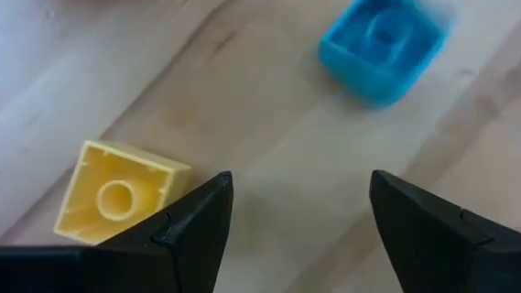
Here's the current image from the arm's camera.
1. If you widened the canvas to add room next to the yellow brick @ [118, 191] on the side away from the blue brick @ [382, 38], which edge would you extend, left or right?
left
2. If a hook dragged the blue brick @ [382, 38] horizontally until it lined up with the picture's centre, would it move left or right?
left
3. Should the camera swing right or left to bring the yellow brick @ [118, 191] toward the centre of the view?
left
